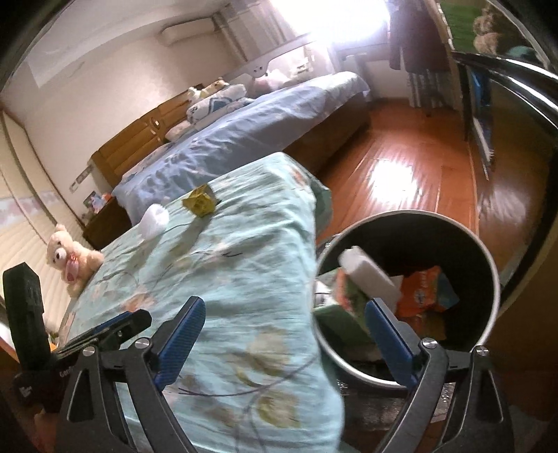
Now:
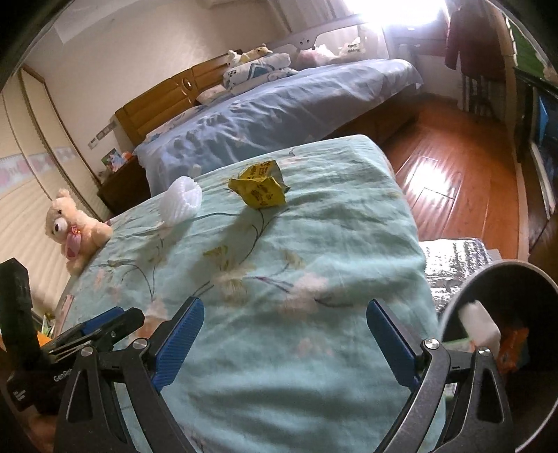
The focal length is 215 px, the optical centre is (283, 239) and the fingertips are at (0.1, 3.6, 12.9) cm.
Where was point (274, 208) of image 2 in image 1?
[210, 214]
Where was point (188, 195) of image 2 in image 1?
[159, 217]
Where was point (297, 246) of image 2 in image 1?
[219, 231]
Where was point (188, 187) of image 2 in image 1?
[158, 212]
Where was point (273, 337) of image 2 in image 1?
[201, 280]
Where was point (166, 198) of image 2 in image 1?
[143, 221]
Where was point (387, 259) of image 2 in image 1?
[266, 225]
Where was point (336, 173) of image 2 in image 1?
[249, 184]
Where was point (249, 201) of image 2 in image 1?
[195, 212]
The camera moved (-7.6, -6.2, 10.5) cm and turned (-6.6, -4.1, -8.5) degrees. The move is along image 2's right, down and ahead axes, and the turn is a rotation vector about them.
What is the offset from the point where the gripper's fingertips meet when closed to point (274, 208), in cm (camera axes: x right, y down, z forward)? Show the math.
Same point in image 1: (210, 214)
Lens distortion: too large to triangulate
Estimated depth ≈ 23.7 cm
Right of the camera = (x − centre x) × depth ÷ focal length = (274 − 283) × 23.7 ÷ 215 = -1.0 cm
Down from the camera = (y − centre y) × depth ÷ focal length = (208 − 239) × 23.7 ÷ 215 = -3.4 cm
From the fingertips = (right, down, depth) − fingertips = (-1.0, -3.4, 23.7) − (0.1, 3.6, 12.9) = (-1.1, -7.0, 10.8) cm
If I closed now, would that point be between the fingertips? no
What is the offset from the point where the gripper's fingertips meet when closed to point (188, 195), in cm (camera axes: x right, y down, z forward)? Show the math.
Same point in image 1: (159, 217)
Lens distortion: too large to triangulate
Estimated depth ≈ 27.9 cm
Right of the camera ≈ -13.3 cm
Down from the camera ≈ -6.2 cm
From the fingertips = (right, down, depth) − fingertips = (-13.3, -6.2, 27.9) − (0.1, 3.6, 12.9) = (-13.4, -9.8, 15.0) cm
If I closed now, would that point be between the fingertips? no
